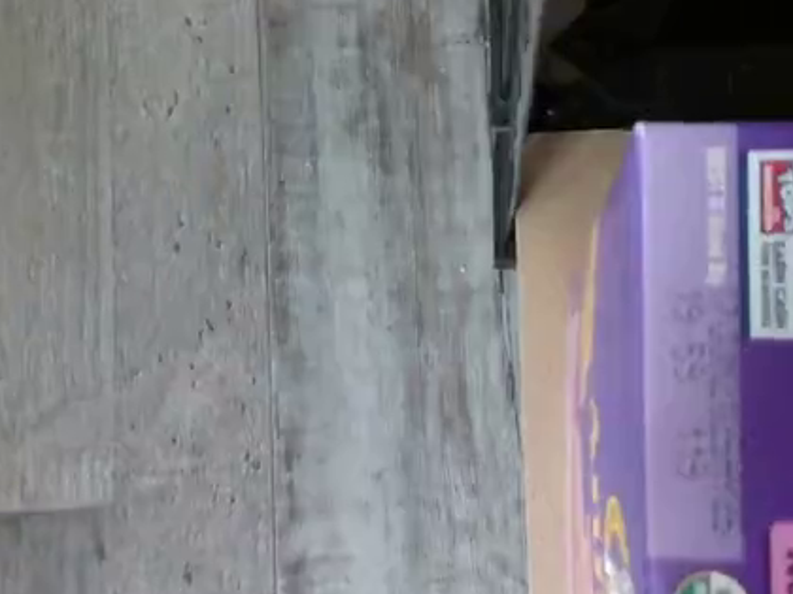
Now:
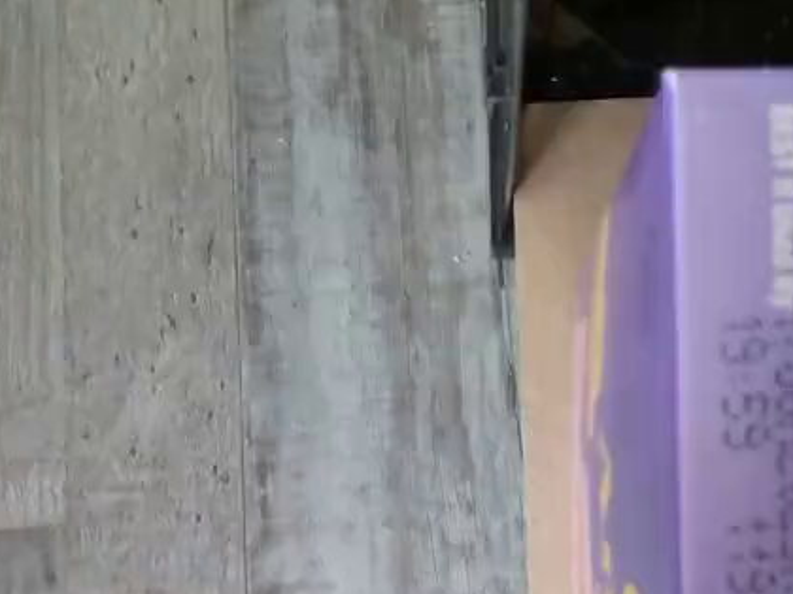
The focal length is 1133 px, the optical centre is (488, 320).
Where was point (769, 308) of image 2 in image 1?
[705, 285]
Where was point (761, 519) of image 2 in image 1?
[698, 428]
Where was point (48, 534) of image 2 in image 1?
[98, 514]
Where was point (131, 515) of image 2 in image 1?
[172, 497]
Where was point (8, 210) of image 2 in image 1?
[64, 225]
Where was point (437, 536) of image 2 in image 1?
[444, 516]
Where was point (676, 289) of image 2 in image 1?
[642, 272]
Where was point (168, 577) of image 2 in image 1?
[206, 552]
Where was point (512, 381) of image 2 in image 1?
[512, 379]
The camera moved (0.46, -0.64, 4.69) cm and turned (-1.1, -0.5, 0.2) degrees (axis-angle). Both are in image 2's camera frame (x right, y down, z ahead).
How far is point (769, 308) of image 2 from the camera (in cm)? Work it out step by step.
Match in image 1: (705, 285)
Lens distortion: small
Without the rotation = (705, 285) rotated by (1.1, 0.5, -0.2) degrees = (715, 262)
Disparity in x = 715 - 769 = -54 px
Pixels from centre = 715 - 488 = 227 px
Depth = (focal length · move right - pixels from centre · move ahead) / disparity = (1133 · 0.46 - 227 · 4.69) / (-54) = (521.18 - 1064.63) / (-54) = -543.45 / (-54) = 10.1 cm
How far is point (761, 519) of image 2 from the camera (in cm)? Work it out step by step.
Match in image 1: (698, 428)
Lens distortion: small
Without the rotation = (698, 428) rotated by (1.1, 0.5, -0.2) degrees = (708, 405)
Disparity in y = 405 - 519 = -114 px
Pixels from centre = 405 - 320 = 85 px
Depth = (focal length · move down - pixels from centre · move ahead) / disparity = (1133 · (-0.64) - 85 · 4.69) / (-114) = (-725.12 - 398.65) / (-114) = -1123.77 / (-114) = 9.9 cm
